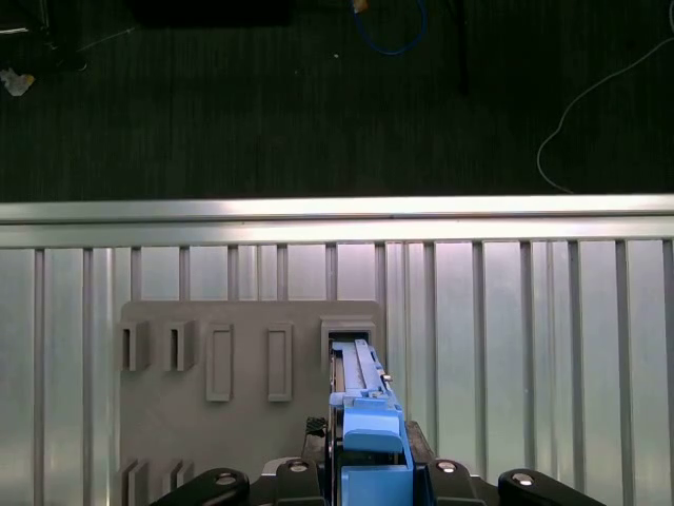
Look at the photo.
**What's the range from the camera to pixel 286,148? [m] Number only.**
1.143

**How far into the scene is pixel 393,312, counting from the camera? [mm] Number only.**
338

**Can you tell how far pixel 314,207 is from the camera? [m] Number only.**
0.339

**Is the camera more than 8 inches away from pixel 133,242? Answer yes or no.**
yes

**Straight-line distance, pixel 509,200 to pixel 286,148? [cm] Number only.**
88.7

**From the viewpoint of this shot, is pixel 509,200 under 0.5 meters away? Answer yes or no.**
yes

